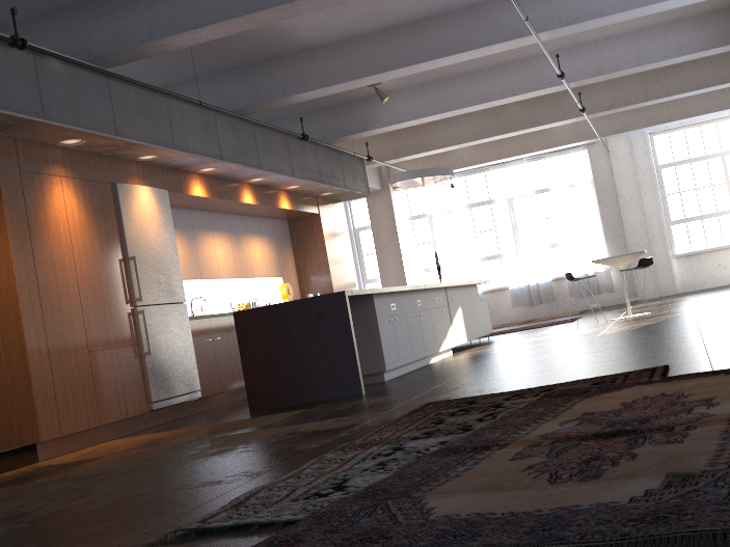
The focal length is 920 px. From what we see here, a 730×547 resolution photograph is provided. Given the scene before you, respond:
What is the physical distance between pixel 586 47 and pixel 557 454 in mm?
10442

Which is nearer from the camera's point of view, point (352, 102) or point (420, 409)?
point (420, 409)

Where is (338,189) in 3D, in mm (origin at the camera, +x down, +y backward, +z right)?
(-1287, -14116, -407)

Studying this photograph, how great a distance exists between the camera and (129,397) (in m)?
8.90

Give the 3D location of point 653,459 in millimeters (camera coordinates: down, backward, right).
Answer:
(606, -2943, 940)

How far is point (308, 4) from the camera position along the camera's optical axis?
809cm

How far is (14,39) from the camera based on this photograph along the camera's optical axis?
24.0 ft

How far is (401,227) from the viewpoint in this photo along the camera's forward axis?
19.9 m

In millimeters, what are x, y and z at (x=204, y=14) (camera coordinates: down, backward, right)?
(-2297, -8232, -1419)

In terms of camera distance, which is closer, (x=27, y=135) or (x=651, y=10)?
(x=27, y=135)

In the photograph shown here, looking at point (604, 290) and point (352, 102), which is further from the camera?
point (604, 290)

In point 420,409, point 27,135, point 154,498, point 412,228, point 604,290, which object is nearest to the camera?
point 154,498

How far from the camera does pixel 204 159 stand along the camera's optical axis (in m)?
10.2

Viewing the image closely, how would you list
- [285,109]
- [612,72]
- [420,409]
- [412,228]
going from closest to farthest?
[420,409] < [612,72] < [285,109] < [412,228]

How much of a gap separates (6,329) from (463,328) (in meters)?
6.76

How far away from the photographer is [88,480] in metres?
5.76

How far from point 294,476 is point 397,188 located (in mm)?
10828

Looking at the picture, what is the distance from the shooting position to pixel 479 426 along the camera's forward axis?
467cm

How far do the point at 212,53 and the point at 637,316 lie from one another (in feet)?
23.6

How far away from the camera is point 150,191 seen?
32.1 feet

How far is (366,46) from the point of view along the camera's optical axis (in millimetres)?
10783

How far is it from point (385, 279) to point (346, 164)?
18.3 ft

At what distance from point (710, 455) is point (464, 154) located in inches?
656
